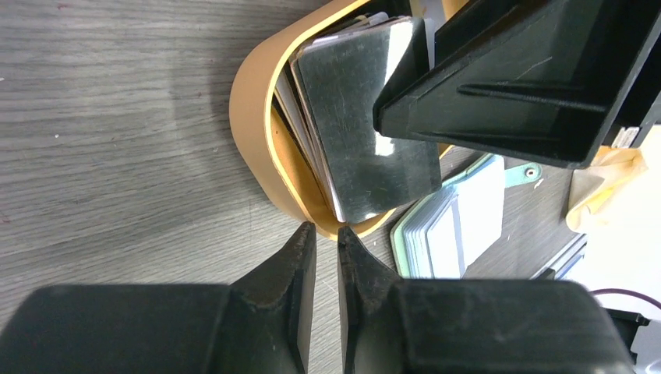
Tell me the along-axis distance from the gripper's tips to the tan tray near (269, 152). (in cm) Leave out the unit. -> 1
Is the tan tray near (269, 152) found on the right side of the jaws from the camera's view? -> no
